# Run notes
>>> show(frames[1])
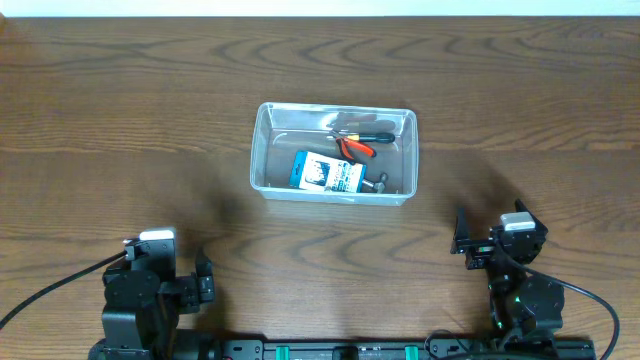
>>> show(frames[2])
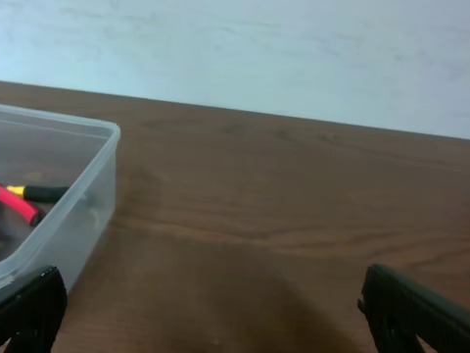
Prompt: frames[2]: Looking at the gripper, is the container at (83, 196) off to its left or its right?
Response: Left

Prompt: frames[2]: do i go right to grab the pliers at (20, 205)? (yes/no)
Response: No

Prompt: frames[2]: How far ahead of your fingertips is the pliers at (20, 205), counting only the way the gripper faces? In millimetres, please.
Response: ~202 mm

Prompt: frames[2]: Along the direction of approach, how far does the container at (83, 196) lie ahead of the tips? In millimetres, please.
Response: ~147 mm

